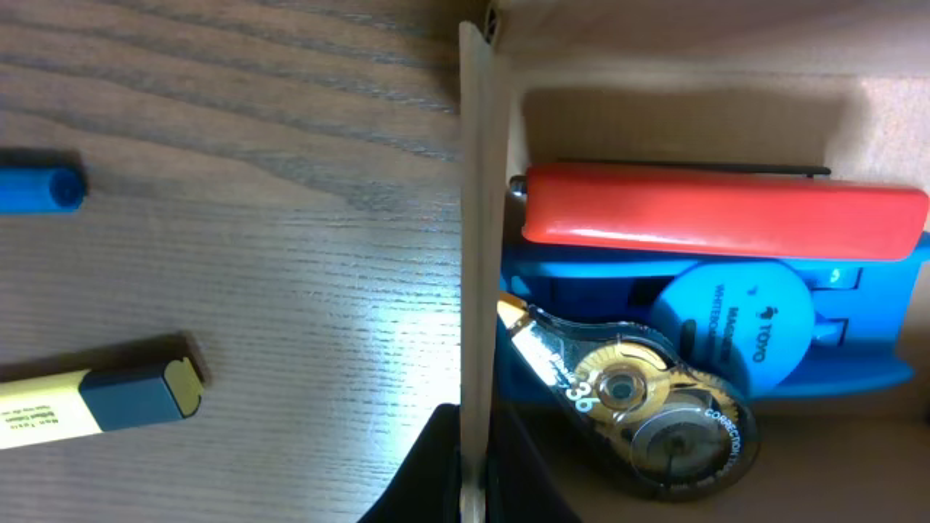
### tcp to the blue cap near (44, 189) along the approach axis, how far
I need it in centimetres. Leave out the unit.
6.8

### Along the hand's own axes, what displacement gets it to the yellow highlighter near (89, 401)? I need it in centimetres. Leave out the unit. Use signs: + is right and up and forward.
-13.5, -4.6, 5.7

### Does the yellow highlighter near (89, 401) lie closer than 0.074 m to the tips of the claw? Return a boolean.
False

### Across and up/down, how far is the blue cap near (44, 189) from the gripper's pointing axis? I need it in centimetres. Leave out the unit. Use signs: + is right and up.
-13.0, 2.9

